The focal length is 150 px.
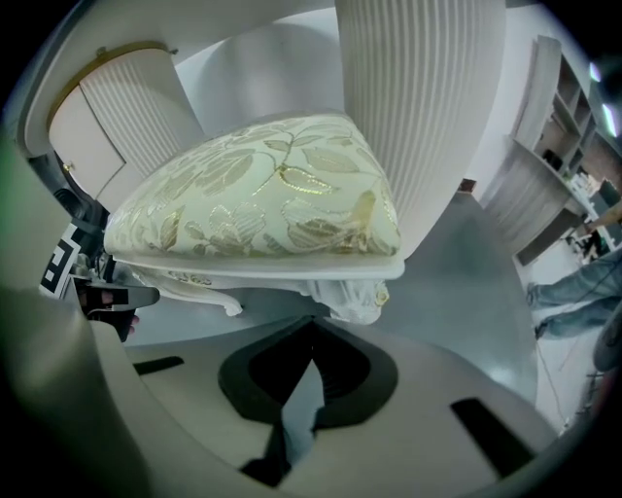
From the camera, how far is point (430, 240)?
1.591 feet

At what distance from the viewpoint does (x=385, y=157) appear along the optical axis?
215 mm

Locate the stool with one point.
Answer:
(262, 204)

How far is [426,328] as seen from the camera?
1.093 feet

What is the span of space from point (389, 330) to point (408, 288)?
0.482 feet

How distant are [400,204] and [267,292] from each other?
46.2cm

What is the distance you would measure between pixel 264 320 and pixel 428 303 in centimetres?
51.7

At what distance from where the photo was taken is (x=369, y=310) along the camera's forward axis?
4.56 inches

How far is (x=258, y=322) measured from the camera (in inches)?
16.58

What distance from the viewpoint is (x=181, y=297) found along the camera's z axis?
0.228m

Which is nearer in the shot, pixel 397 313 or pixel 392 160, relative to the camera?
pixel 392 160

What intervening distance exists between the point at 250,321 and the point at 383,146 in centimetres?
56.6

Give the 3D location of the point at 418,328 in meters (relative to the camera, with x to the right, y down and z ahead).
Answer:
(0.313, 0.239, 0.339)

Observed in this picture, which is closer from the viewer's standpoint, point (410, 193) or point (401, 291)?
point (410, 193)

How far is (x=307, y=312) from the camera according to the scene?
417mm

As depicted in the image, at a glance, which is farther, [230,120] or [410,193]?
[230,120]

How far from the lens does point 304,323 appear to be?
3.77 inches

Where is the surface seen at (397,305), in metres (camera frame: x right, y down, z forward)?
(0.258, 0.180, 0.387)
